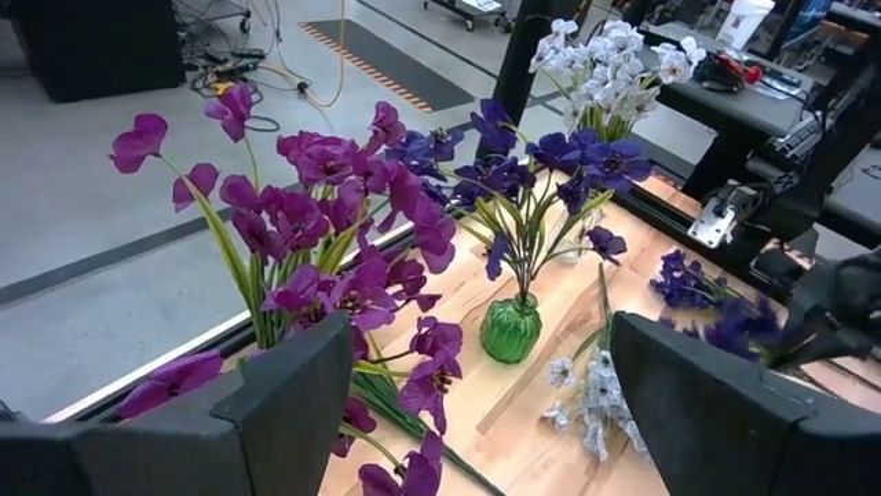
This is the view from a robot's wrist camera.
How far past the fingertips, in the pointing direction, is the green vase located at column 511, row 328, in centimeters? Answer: 35.0 centimeters
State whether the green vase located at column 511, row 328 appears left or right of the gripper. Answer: right
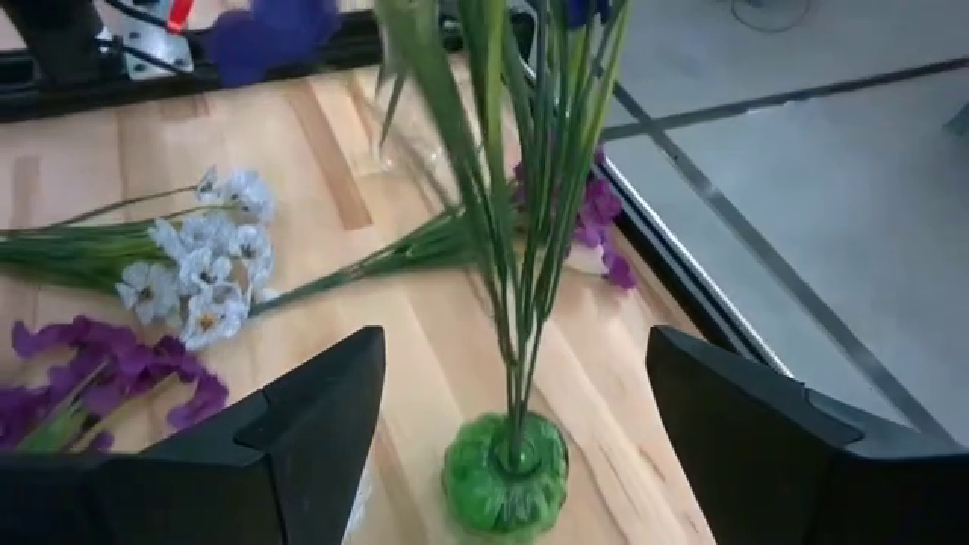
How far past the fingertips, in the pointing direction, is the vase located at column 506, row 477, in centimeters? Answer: 7.7 centimeters
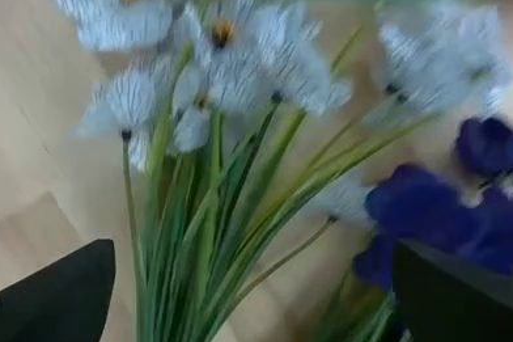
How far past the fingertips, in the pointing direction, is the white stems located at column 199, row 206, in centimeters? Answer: 4.0 centimeters
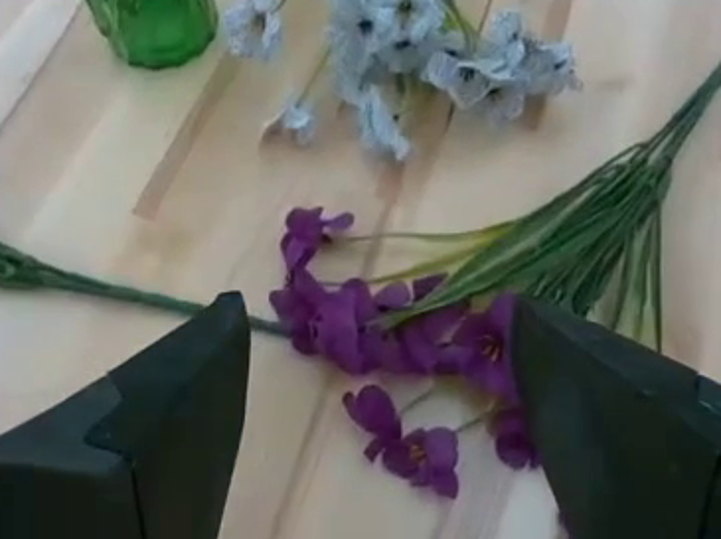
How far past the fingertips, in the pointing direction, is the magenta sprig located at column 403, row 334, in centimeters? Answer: 13.1 centimeters
